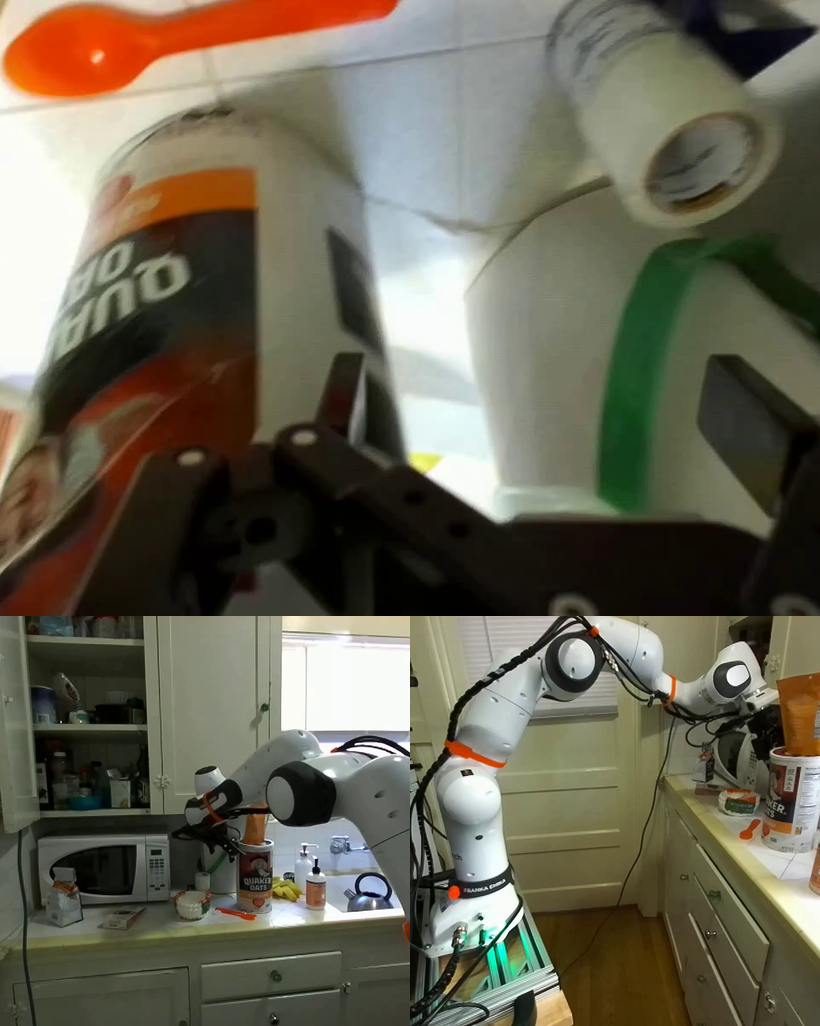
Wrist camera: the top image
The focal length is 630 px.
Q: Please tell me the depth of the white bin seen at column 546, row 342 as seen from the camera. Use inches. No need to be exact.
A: 12 in
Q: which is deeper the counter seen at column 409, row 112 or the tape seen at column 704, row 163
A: the counter
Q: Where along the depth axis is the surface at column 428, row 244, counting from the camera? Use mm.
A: 363 mm
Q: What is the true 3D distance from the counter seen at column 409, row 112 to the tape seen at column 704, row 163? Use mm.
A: 135 mm
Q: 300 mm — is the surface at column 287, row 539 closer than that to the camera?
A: yes
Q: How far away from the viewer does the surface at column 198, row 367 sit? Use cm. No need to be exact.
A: 17 cm
